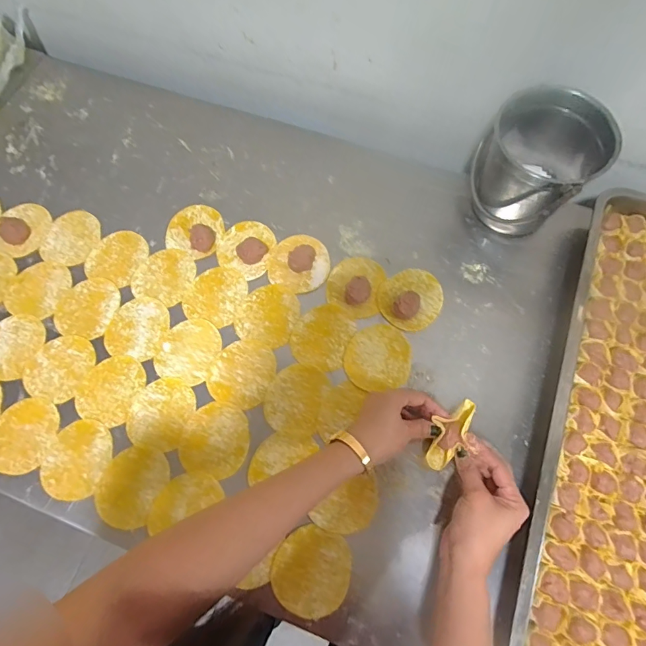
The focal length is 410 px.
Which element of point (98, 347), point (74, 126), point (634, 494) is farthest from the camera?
point (74, 126)

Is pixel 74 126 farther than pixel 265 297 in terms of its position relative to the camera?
Yes

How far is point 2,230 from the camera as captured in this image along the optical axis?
1.912 ft

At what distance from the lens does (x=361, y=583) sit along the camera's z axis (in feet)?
1.431

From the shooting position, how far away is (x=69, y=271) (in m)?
0.564

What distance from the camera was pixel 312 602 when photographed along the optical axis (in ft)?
1.401

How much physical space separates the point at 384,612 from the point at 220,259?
45.8cm

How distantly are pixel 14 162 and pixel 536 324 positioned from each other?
0.784 metres

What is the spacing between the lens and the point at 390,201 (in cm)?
59.8

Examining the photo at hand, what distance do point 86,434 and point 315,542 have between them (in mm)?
295

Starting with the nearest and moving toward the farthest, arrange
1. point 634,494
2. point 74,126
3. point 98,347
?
point 634,494
point 98,347
point 74,126

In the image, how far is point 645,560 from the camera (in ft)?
1.349

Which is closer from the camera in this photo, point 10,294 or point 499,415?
point 499,415

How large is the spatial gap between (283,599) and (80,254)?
1.640 feet

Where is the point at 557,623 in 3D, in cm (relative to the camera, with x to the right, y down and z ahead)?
(22.1, 28.4, 39.0)

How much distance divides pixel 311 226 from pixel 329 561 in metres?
0.411

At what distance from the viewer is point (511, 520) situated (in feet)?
1.270

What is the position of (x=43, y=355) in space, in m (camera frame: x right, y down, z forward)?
(-0.355, 0.041, 0.524)

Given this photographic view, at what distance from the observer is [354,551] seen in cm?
44.4

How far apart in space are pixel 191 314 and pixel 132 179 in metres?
0.248

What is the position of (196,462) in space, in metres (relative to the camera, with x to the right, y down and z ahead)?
(-0.147, 0.161, 0.479)

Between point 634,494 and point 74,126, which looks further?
point 74,126

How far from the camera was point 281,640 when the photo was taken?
3.525 feet
